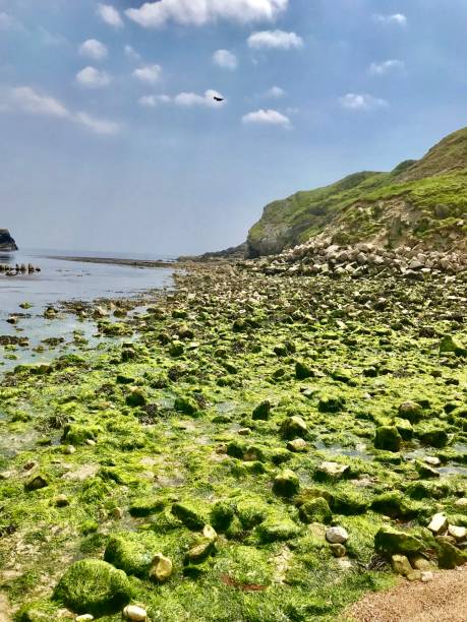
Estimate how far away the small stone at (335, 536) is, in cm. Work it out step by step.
Opposite edges: (325, 535), (348, 535)
Actual size ≈ 34.7 cm
Apparent size = 348 - 325 = 23 px
Focal length ≈ 450 px
Distance = focal length * actual size / apparent size = 450 * 34.7 / 23 = 678.9 cm
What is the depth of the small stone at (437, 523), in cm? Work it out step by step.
Opposite edges: (437, 513), (437, 534)
Actual size ≈ 32.0 cm
Apparent size = 534 - 513 = 21 px
Distance = focal length * actual size / apparent size = 450 * 32.0 / 21 = 685.7 cm
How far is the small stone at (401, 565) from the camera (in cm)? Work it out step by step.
Opposite edges: (402, 555), (402, 576)
Actual size ≈ 28.5 cm
Apparent size = 576 - 555 = 21 px
Distance = focal length * actual size / apparent size = 450 * 28.5 / 21 = 610.7 cm
